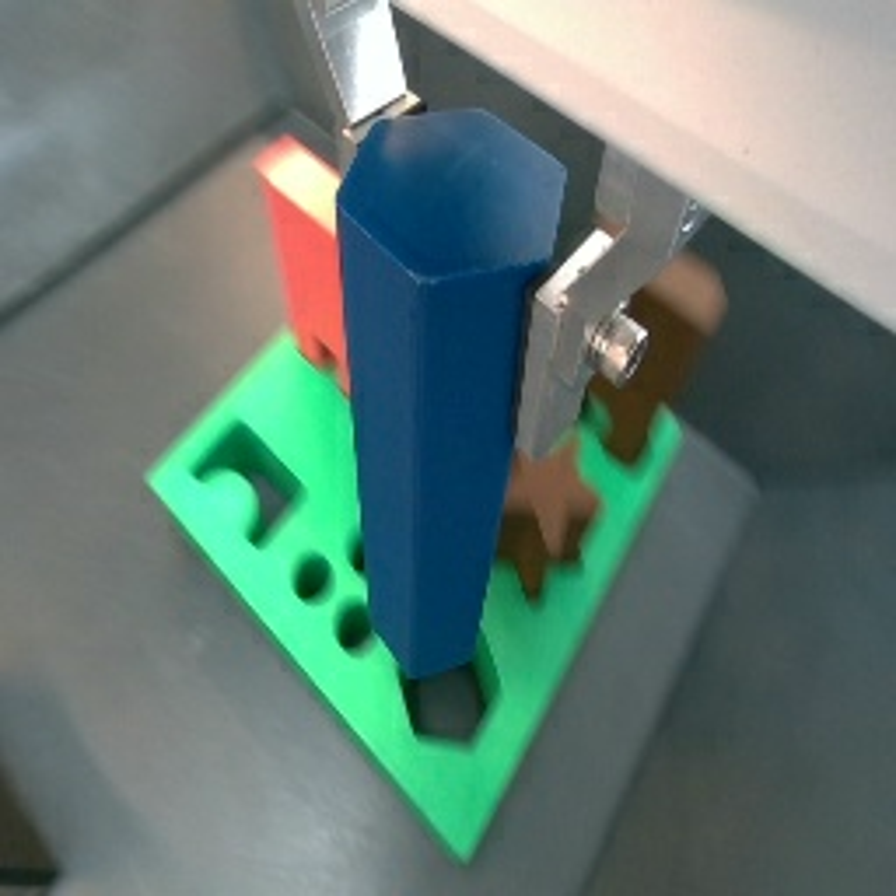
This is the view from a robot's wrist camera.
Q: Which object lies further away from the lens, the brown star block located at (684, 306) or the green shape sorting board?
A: The green shape sorting board
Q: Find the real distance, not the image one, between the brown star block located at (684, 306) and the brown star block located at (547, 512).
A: 0.094 m
